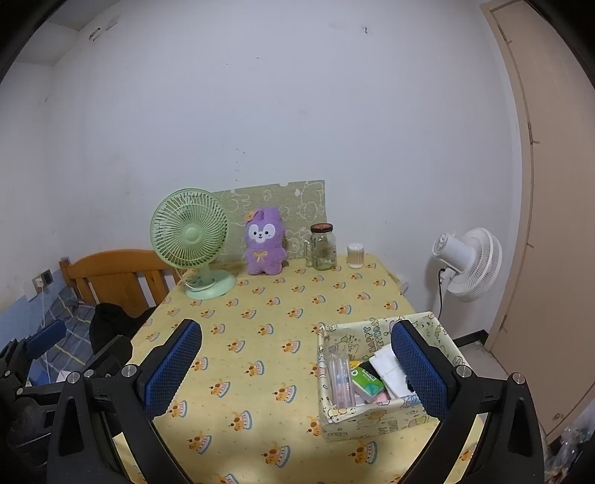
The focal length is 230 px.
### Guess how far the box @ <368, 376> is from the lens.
Looking through the camera, the box @ <368, 376> is about 28.2 cm away.

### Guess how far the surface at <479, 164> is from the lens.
Looking through the camera, the surface at <479, 164> is about 70.3 cm away.

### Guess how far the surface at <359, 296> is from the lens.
Looking through the camera, the surface at <359, 296> is about 58.4 cm away.

